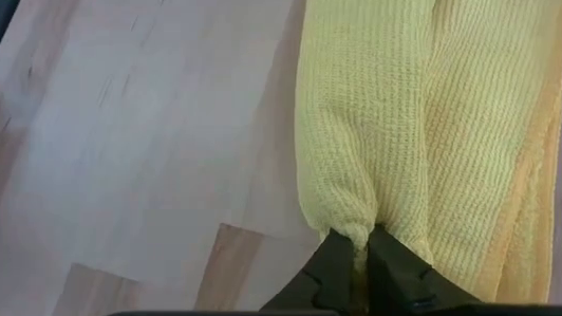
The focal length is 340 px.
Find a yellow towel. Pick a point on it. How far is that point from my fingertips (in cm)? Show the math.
Where the fingertips would meet: at (351, 239), depth ≈ 10.9 cm
Yellow towel: at (443, 136), depth ≈ 10.8 cm
Ahead = object depth − fingertip depth = 10.8 − 10.9 = -0.1 cm
Right of the fingertips ≈ 2.9 cm
Down from the fingertips ≈ -3.2 cm
Straight-line distance = √(ahead² + right² + down²) = √((-0.1)² + 2.9² + (-3.2)²) = 4.3 cm
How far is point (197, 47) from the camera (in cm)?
11.6
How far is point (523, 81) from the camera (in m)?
0.112
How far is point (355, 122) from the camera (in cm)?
10.0
